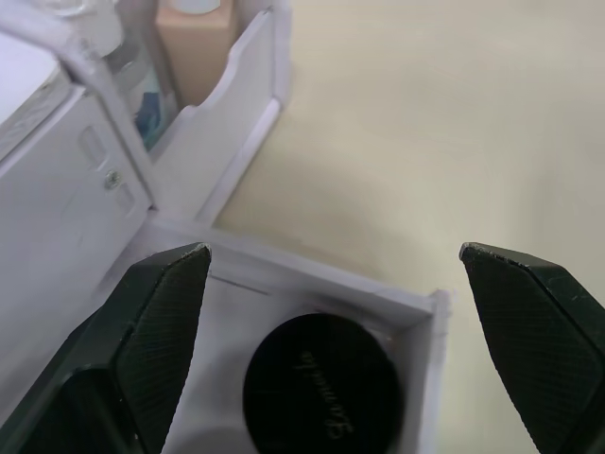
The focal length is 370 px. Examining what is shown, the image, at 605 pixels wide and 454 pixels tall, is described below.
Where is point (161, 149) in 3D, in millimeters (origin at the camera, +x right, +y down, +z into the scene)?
(-54, -28, 139)

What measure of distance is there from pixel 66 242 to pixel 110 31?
68 millimetres

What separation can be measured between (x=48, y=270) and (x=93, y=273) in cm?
1.8

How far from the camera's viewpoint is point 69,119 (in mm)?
80

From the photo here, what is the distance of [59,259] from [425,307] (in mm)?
107

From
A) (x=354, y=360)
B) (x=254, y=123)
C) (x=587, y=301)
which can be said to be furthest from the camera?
(x=254, y=123)

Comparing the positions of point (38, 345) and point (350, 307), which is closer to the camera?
point (38, 345)

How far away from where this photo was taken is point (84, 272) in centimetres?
10.2

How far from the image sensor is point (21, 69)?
0.248 ft

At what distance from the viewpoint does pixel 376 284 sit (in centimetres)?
12.5

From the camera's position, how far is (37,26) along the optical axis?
0.079m

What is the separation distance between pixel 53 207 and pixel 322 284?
0.083m

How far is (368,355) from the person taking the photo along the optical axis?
12.1cm

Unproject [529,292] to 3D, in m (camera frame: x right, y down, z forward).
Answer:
(0.044, 0.013, 0.071)

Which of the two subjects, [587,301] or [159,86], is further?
[159,86]

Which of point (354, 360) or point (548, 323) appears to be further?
point (354, 360)

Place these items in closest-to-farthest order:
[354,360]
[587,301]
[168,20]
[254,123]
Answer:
[587,301] → [354,360] → [168,20] → [254,123]

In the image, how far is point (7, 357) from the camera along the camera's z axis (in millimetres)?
85

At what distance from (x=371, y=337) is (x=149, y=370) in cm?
8.0

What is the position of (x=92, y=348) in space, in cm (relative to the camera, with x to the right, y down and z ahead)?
(-3.2, 1.9, 5.6)

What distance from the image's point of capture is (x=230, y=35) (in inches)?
6.68

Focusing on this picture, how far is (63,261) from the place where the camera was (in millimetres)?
93

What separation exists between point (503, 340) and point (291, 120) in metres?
0.186
